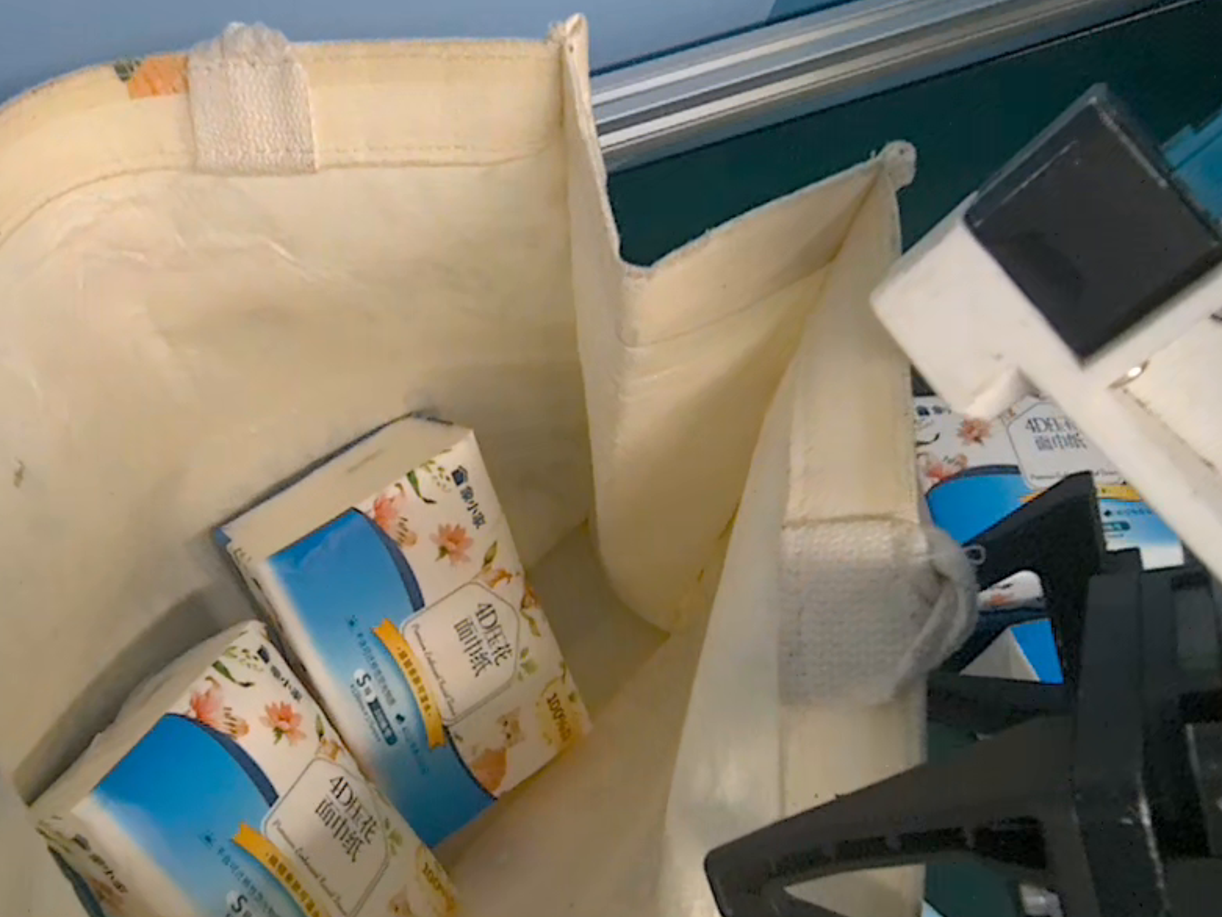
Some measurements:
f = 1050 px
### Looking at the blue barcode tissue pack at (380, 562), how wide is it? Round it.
0.08 m

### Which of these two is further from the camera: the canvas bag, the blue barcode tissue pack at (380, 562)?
the blue barcode tissue pack

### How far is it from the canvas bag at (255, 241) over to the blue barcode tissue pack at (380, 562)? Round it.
0.11 m

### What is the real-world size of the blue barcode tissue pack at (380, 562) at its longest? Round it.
0.13 m

